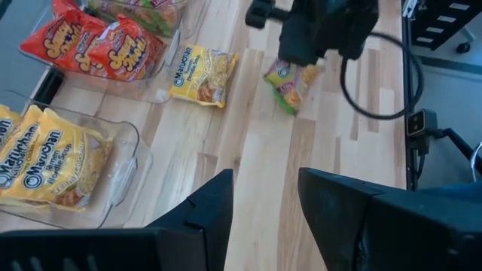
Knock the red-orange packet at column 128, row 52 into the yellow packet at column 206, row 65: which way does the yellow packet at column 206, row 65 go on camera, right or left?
right
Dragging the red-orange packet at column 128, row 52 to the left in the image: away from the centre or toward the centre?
away from the centre
